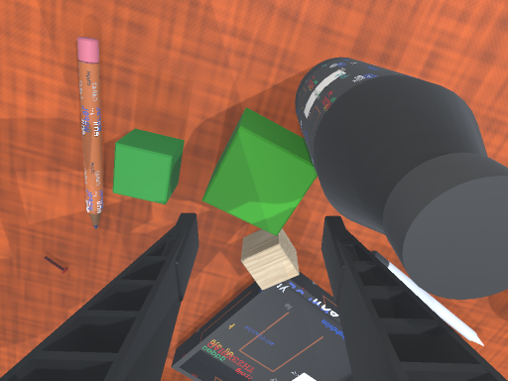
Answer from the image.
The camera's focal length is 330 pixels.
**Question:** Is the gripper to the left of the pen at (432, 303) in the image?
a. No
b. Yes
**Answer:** b. Yes

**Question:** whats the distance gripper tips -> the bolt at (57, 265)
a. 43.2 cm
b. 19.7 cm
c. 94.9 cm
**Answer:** b. 19.7 cm

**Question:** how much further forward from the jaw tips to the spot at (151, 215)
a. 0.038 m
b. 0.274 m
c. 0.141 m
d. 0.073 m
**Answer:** d. 0.073 m

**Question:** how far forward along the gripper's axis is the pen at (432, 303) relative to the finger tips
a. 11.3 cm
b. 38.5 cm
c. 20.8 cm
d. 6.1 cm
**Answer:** d. 6.1 cm

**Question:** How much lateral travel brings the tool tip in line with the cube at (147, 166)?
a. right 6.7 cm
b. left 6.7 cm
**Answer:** b. left 6.7 cm

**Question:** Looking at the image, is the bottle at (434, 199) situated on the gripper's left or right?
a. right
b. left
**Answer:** a. right

